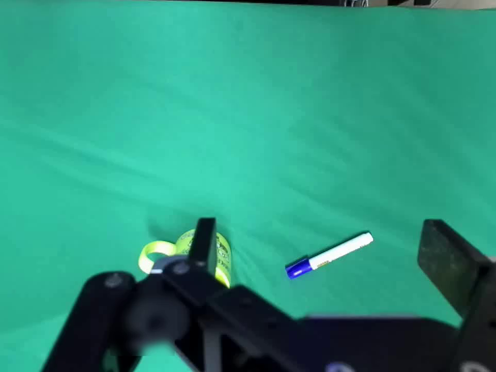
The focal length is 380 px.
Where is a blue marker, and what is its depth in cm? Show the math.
Position in the image: (308, 264)
Endpoints: (286, 272), (372, 236)
Span in pixels = √((372 - 286)² + (272 - 236)²) = 93 px
Real span ≈ 13.3 cm
Depth = focal length · real span / span in pixels = 380 · 13.3 / 93 = 54.3 cm
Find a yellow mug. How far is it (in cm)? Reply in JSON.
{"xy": [156, 247], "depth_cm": 51.8}
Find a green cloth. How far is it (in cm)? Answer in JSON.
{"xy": [124, 118], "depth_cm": 49.3}
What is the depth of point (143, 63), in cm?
47.3
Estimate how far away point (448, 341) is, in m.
0.09
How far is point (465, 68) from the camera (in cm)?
48.2
